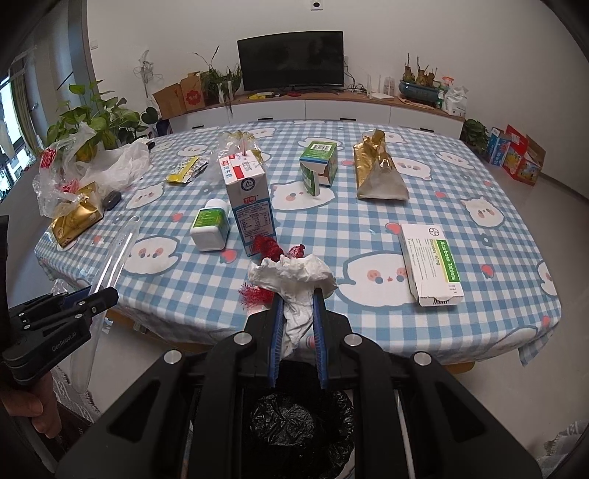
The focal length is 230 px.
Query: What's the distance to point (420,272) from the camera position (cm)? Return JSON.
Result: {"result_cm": 22.1}
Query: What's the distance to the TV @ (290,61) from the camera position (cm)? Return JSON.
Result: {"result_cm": 119.7}
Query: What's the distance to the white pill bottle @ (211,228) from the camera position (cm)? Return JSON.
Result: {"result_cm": 25.9}
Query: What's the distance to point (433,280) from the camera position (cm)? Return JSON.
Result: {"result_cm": 21.2}
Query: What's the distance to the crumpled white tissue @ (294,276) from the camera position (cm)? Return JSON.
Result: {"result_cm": 10.7}
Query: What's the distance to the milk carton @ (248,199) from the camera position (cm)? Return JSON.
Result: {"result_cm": 22.4}
